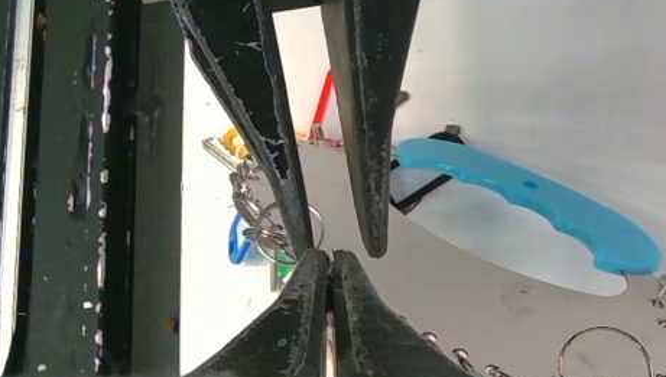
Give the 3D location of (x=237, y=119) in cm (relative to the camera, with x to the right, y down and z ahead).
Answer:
(-2.3, -1.6, 14.8)

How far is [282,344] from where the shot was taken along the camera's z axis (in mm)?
89

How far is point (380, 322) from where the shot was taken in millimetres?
98

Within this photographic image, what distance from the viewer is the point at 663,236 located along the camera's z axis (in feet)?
0.878

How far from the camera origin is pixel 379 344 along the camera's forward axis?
0.293 feet

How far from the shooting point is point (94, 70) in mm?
330

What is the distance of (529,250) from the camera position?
10.89 inches

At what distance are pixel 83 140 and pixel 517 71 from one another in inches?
8.73

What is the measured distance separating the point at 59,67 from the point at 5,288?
0.119m

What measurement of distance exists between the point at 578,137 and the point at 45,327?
0.273 m

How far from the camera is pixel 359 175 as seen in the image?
6.24 inches

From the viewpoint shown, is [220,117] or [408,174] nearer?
[408,174]

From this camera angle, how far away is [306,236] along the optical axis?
165mm

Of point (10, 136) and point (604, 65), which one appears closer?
point (604, 65)

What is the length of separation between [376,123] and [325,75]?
0.533 feet

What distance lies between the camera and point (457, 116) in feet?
0.961

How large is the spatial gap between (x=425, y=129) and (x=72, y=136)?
0.599 feet

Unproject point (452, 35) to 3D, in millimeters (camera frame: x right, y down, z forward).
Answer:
(58, -74, 300)

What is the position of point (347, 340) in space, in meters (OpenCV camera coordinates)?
(0.002, 0.023, 0.092)

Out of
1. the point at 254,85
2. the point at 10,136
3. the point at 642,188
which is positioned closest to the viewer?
the point at 254,85

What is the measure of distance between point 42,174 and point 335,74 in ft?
0.732

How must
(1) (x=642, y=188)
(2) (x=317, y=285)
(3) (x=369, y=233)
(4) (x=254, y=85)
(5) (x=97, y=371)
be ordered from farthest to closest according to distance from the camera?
1. (5) (x=97, y=371)
2. (1) (x=642, y=188)
3. (3) (x=369, y=233)
4. (4) (x=254, y=85)
5. (2) (x=317, y=285)
